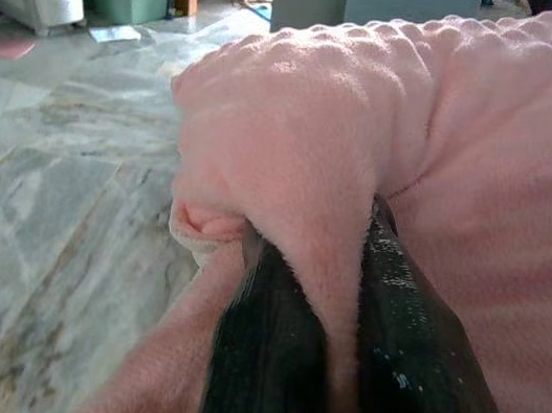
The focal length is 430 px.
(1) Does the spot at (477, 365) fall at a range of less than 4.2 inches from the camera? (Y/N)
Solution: Y
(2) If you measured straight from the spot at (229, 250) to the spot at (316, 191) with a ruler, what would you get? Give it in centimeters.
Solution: Approximately 3.0 centimeters.
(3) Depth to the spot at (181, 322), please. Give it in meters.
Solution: 0.082 meters from the camera.
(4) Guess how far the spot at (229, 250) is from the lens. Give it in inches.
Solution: Approximately 3.6 inches.
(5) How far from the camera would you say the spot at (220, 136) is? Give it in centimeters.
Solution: The camera is 9.0 centimeters from the spot at (220, 136).
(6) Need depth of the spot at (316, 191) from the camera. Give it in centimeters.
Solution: 6.9 centimeters, roughly.
